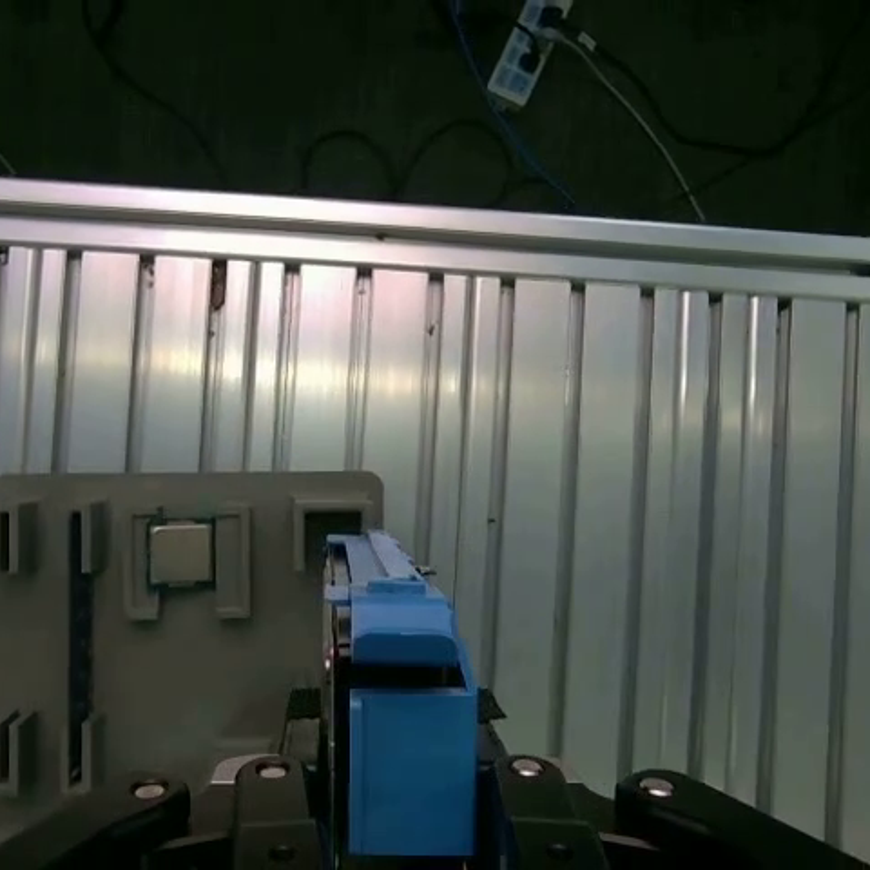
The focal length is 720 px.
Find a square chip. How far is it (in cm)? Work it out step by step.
Position in the image: (182, 553)
Endpoints: (181, 521), (181, 586)
Apparent size = 586 − 521 = 65 px
Real size ≈ 3.4 cm
Depth = focal length × real size ÷ apparent size = 720 × 3.4 ÷ 65 = 37.7 cm
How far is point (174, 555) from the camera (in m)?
0.373
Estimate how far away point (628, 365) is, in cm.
40.2
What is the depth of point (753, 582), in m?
0.401
